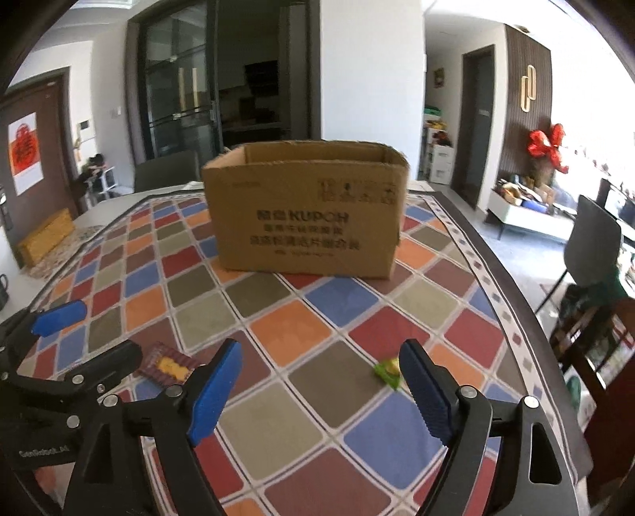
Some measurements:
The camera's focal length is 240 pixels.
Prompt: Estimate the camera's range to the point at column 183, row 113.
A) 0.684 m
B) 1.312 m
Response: B) 1.312 m

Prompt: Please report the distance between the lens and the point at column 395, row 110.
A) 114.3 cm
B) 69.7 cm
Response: A) 114.3 cm

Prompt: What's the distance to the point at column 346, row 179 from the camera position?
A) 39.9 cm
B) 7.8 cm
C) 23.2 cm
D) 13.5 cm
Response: C) 23.2 cm

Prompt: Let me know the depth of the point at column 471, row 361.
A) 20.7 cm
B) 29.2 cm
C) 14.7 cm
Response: A) 20.7 cm

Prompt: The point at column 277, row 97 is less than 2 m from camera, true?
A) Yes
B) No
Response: B) No

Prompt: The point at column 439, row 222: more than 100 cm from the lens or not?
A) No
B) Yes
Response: A) No

